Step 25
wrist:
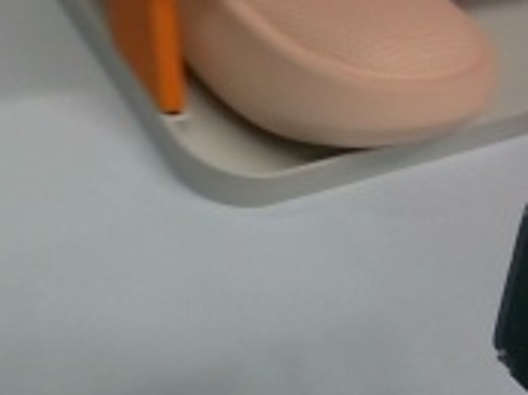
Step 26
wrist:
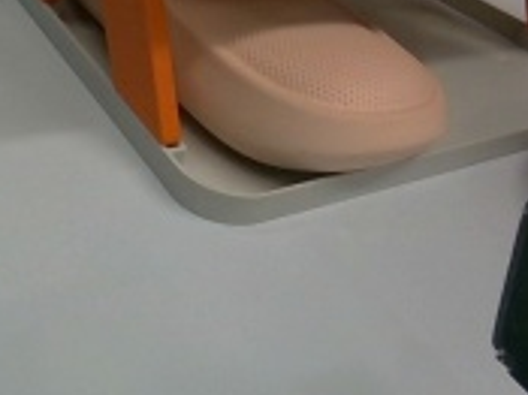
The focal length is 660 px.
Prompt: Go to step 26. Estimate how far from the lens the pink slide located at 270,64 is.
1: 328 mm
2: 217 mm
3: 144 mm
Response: 2

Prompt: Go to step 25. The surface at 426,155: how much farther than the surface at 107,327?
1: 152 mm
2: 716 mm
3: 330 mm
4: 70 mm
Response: 4

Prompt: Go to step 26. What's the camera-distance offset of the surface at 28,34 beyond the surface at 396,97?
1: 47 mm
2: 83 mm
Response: 1

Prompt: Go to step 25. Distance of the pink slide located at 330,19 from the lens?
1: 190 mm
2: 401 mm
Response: 1

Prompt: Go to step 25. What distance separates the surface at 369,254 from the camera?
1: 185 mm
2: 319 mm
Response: 1

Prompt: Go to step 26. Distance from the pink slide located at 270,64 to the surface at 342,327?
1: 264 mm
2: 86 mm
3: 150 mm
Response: 2

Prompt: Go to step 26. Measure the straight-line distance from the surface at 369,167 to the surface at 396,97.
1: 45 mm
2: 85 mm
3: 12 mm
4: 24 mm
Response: 4

